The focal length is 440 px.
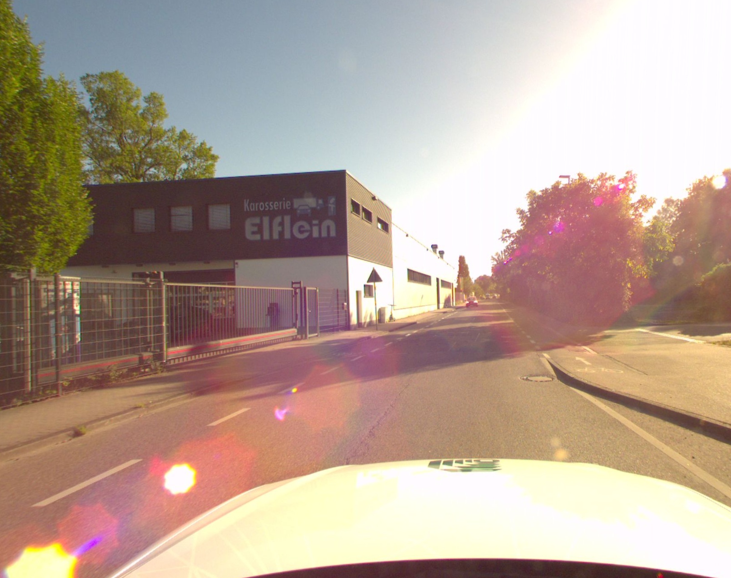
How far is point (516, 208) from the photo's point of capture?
24971mm

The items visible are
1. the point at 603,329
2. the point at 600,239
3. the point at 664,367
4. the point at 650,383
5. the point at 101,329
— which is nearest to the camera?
the point at 650,383

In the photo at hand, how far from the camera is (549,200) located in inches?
902

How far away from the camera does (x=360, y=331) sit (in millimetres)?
21833

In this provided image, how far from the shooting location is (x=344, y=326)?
23334 mm

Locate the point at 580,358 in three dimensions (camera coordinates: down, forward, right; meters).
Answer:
(1.70, 9.91, 5.29)

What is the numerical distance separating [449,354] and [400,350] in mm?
2261

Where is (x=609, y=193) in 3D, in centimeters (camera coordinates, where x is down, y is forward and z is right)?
(-534, 2242, 1370)

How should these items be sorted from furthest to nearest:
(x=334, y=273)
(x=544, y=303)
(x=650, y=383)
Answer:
(x=544, y=303)
(x=334, y=273)
(x=650, y=383)

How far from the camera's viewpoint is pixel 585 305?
20600mm

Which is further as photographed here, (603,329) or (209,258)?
(209,258)

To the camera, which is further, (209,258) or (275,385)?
(209,258)

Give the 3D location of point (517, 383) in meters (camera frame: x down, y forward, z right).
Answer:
(1.69, 7.48, 2.76)

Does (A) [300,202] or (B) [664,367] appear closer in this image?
(B) [664,367]

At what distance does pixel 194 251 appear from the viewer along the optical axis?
26.0 m

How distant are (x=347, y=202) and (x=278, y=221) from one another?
3835 mm

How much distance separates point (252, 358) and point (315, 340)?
505 cm

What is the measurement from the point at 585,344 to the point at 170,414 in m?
11.6

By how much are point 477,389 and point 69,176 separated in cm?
787

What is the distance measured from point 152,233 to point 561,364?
2386cm

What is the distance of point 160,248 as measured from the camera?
26.4m

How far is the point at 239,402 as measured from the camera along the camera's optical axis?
7.68m

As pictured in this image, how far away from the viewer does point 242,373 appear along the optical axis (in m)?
10.9
